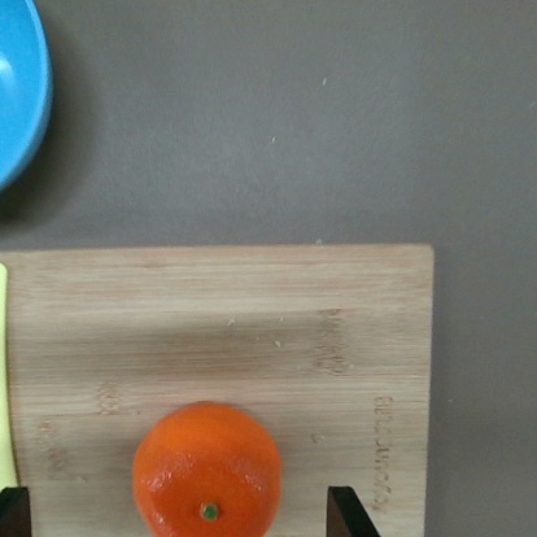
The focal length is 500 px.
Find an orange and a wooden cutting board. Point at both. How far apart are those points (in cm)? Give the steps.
Orange: pixel (208, 481), depth: about 22.7 cm
Wooden cutting board: pixel (311, 328), depth: about 27.5 cm
Offset across the image: about 8.8 cm
Depth offset = 27.5 - 22.7 = 4.8 cm
Total distance = sqrt(offset across the image^2 + depth offset^2) = sqrt(8.8^2 + 4.8^2) = 10.0 cm
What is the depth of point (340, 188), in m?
0.280
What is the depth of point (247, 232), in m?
0.281
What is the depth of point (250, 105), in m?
0.274
